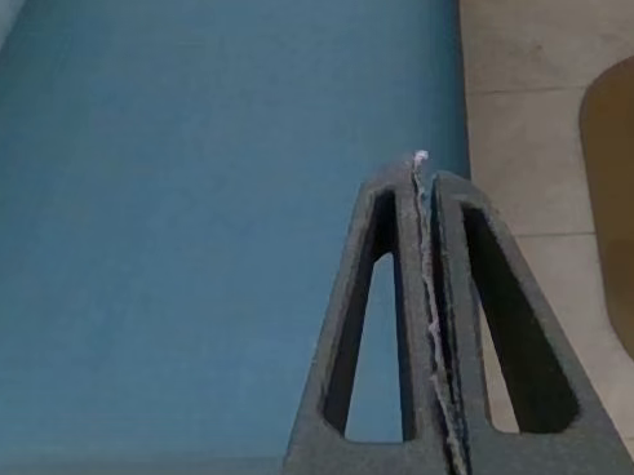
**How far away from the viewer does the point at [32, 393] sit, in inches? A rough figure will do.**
25 in

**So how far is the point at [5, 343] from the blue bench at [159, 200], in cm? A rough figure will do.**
18 cm

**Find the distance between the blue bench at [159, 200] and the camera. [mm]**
754 mm

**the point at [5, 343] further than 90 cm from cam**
no

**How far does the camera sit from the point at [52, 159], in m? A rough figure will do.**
0.81 m

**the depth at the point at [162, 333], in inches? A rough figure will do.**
26 in

